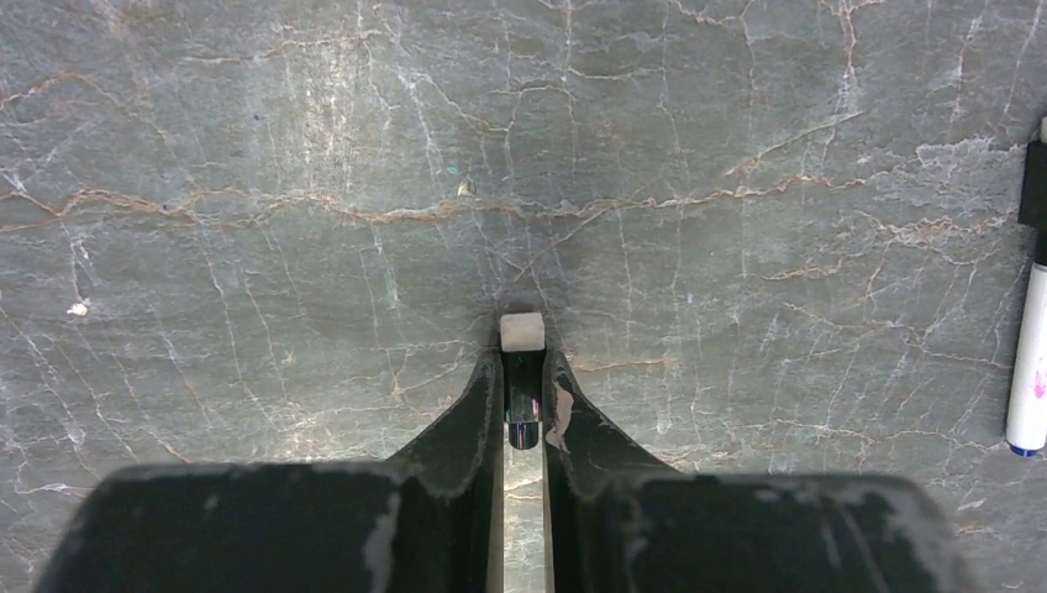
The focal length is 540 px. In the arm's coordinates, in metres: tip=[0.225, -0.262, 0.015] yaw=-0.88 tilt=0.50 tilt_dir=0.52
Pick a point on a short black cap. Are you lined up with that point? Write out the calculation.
Short black cap: pixel (524, 402)
Going straight down, the gripper lands at: (523, 357)
Offset right in the picture ≈ -0.004 m
Offset up in the picture ≈ 0.015 m (as if seen from straight overhead; perspective puts the point's pixel below the landing spot)
Picture right, in the arm's axes = (cos(yaw), sin(yaw)) = (cos(-0.88), sin(-0.88)) = (0.637, -0.771)
Picture up, in the arm's axes = (-sin(yaw), cos(yaw)) = (0.771, 0.637)
Move = offset right · picture right + offset up · picture up = -0.004 · (0.637, -0.771) + 0.015 · (0.771, 0.637) = (0.009, 0.013) m
Target = tip + move = (0.225, -0.262) + (0.009, 0.013) = (0.234, -0.249) m
Distance to move = √(0.009² + 0.013²) = 0.016 m
Lined up (within 0.02 m)? 0.016 < 0.02, so yes
